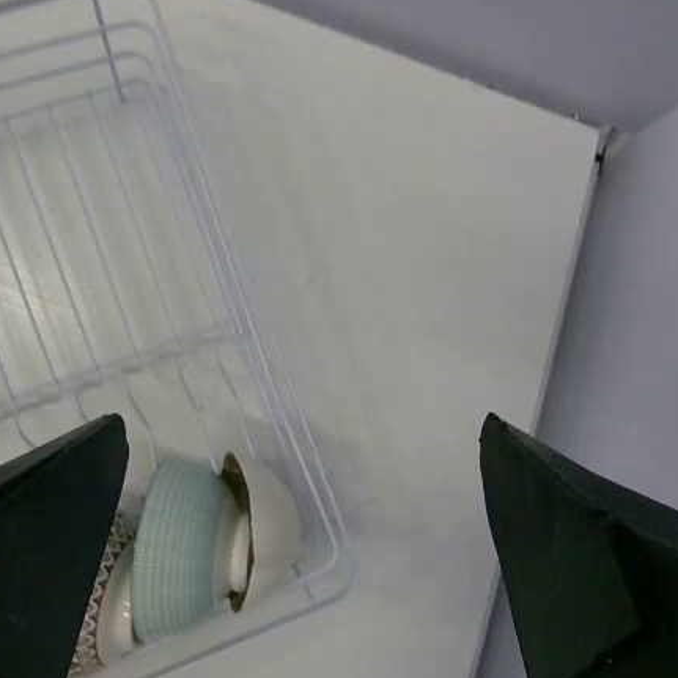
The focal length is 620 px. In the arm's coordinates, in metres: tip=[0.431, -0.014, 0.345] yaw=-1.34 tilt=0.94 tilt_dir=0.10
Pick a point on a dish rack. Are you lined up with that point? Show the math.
Dish rack: pixel (29, 272)
Going straight down, the gripper lands at: (246, 402)
Error right in the image: about -0.161 m
Error up in the image: about 0.096 m
Image right, in the arm's axes = (cos(yaw), sin(yaw)) = (cos(-1.34), sin(-1.34)) = (0.229, -0.973)
Image up, in the arm's axes = (-sin(yaw), cos(yaw)) = (0.973, 0.229)
Move = error right * image right + error up * image up = -0.161 * (0.229, -0.973) + 0.096 * (0.973, 0.229) = (0.057, 0.179) m
Goal = tip + move = (0.431, -0.014) + (0.057, 0.179) = (0.488, 0.165) m
Length of the move = sqrt(0.057^2 + 0.179^2) = 0.188 m
Lined up (within 0.02 m)? 0.188 >= 0.02, so no
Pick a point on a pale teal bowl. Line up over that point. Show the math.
Pale teal bowl: pixel (175, 598)
Going straight down, the gripper lands at: (246, 402)
Error right in the image: about -0.043 m
Error up in the image: about -0.106 m
Image right, in the arm's axes = (cos(yaw), sin(yaw)) = (cos(-1.34), sin(-1.34)) = (0.229, -0.973)
Image up, in the arm's axes = (-sin(yaw), cos(yaw)) = (0.973, 0.229)
Move = error right * image right + error up * image up = -0.043 * (0.229, -0.973) + (-0.106) * (0.973, 0.229) = (-0.113, 0.018) m
Goal = tip + move = (0.431, -0.014) + (-0.113, 0.018) = (0.318, 0.004) m
Length of the move = sqrt((-0.113)^2 + 0.018^2) = 0.114 m
Lined up to begin with (within 0.02 m)? 0.114 >= 0.02, so no
